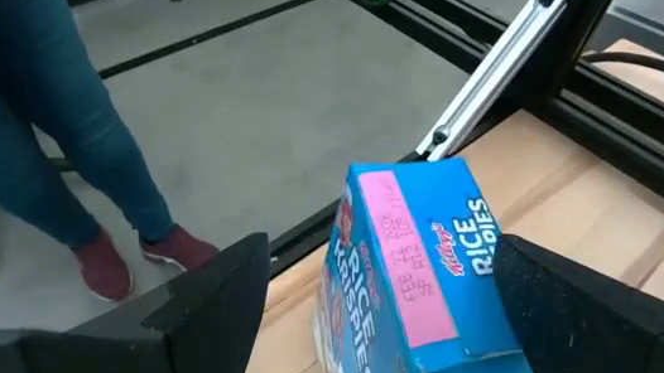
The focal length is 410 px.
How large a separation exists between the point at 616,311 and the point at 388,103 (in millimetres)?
1455

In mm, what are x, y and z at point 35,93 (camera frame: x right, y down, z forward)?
(-481, -151, 668)

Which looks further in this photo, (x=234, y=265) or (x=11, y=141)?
(x=11, y=141)

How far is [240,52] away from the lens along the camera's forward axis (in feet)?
5.458

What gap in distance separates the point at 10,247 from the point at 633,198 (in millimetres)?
1293

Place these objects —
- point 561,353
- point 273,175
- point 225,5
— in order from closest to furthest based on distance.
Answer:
point 561,353
point 273,175
point 225,5

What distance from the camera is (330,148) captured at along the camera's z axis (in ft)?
4.351

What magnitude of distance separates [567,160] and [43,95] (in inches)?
29.96

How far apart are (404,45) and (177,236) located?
1224 millimetres

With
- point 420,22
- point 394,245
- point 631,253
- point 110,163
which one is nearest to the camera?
point 394,245

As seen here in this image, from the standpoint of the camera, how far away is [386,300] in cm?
10.1

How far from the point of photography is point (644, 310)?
0.064 m

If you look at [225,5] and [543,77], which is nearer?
[543,77]

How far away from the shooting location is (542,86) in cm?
31.0

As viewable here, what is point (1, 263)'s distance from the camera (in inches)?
40.17

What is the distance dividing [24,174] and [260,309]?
82.3 cm

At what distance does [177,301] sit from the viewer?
0.225 ft

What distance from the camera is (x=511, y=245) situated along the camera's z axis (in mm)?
96

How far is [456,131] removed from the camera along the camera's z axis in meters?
0.286

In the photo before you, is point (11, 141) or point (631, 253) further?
point (11, 141)

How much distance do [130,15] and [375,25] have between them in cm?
109.5

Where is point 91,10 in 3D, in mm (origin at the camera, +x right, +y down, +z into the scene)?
(-1080, -792, 1836)

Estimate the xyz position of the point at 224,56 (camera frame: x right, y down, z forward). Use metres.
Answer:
(-0.434, -0.527, 1.642)
